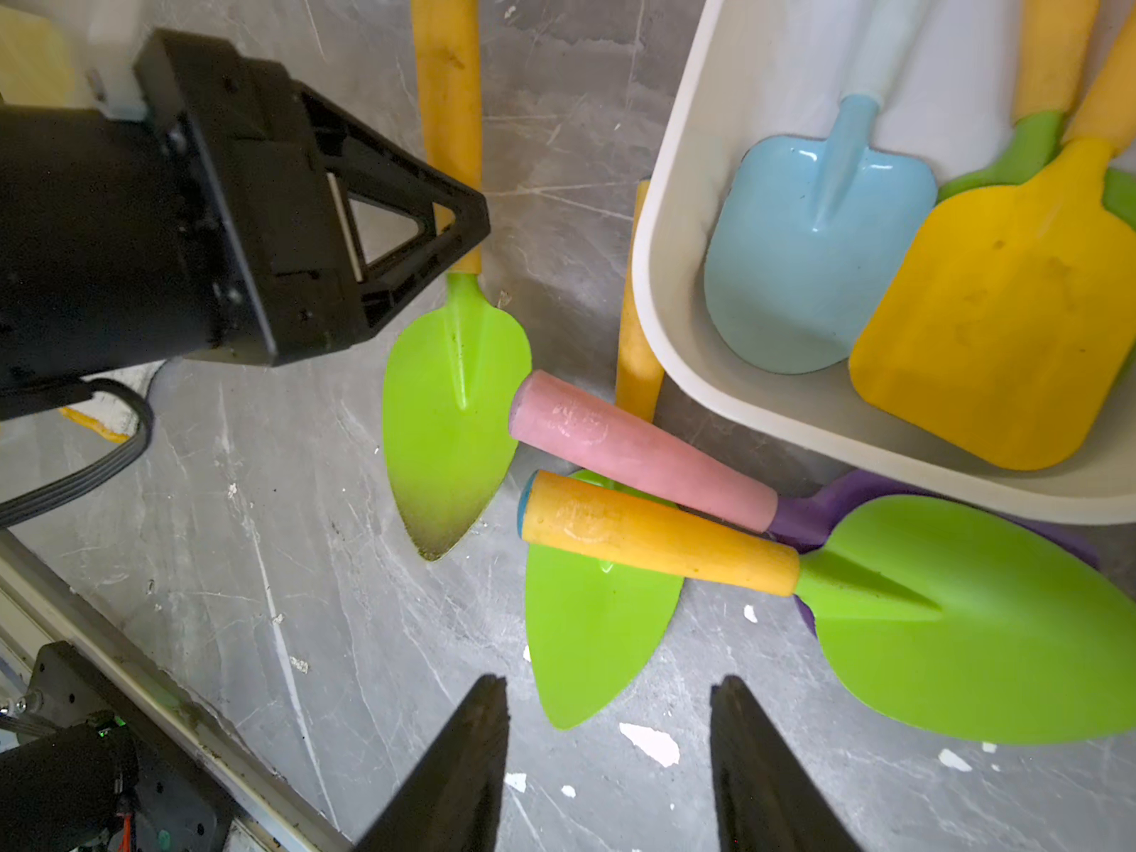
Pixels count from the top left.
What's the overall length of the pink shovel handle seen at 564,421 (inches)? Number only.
4.0
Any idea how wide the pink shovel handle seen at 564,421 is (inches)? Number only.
0.9
